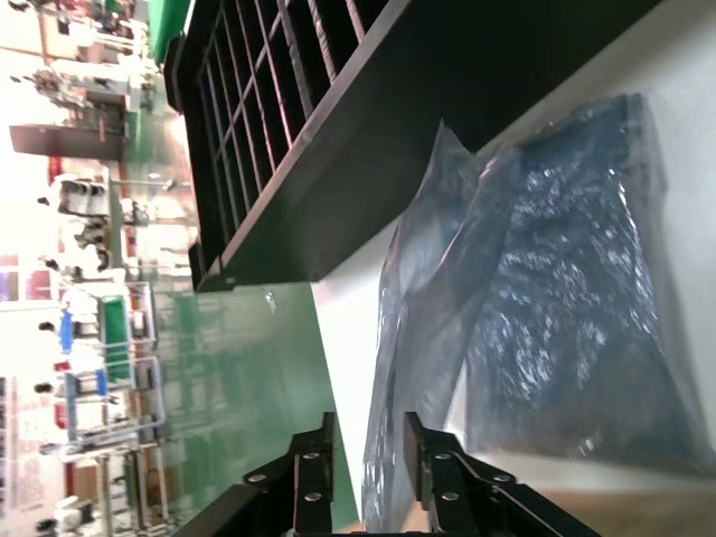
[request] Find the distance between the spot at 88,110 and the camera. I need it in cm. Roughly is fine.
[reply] 617 centimeters
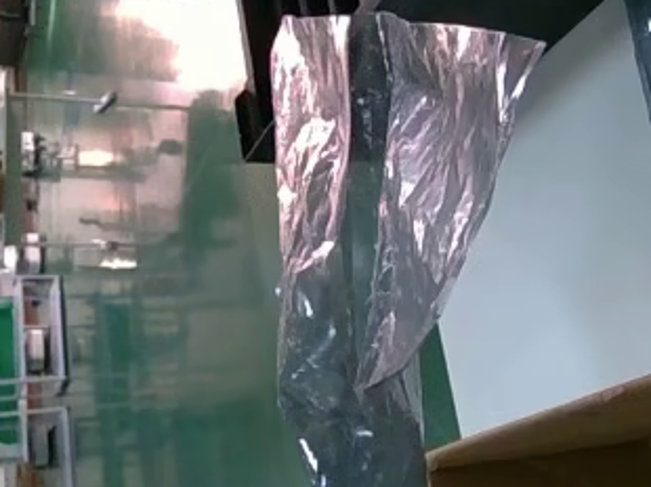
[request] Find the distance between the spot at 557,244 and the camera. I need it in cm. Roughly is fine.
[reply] 56 centimeters
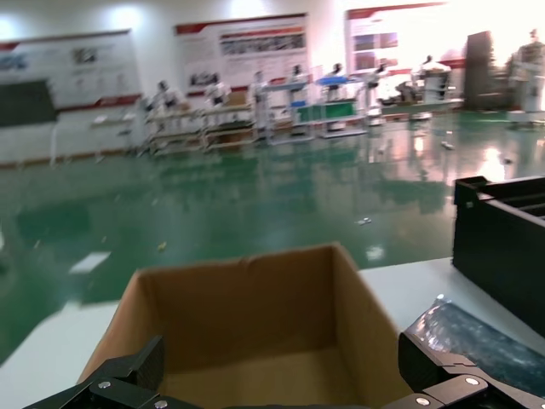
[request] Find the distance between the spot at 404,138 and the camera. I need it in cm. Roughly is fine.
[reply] 577 centimeters
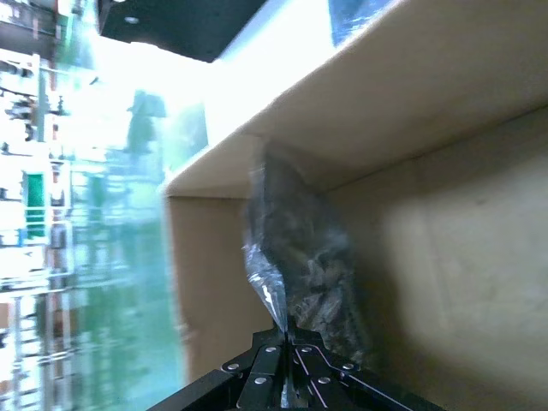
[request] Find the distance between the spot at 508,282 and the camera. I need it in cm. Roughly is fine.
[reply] 22 centimeters
